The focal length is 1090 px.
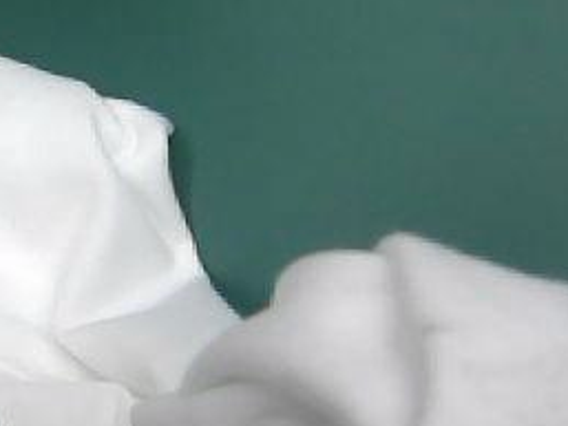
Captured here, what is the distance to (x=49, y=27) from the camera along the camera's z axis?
234 millimetres

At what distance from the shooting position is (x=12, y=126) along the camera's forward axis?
0.693ft

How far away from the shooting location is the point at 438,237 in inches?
8.50

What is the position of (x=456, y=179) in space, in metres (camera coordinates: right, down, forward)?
(0.033, -0.006, 0.216)

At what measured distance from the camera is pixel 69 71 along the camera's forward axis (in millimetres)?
232

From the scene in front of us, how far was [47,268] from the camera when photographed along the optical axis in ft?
0.670

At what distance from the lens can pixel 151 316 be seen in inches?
7.90

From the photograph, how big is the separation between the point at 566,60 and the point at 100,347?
10.3cm

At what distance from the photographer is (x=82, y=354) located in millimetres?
194

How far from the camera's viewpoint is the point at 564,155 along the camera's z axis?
8.38 inches

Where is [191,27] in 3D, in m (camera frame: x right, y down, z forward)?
(-0.020, -0.039, 0.228)

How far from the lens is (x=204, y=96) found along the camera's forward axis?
0.227 metres

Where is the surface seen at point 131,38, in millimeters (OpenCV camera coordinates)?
(-32, -37, 231)
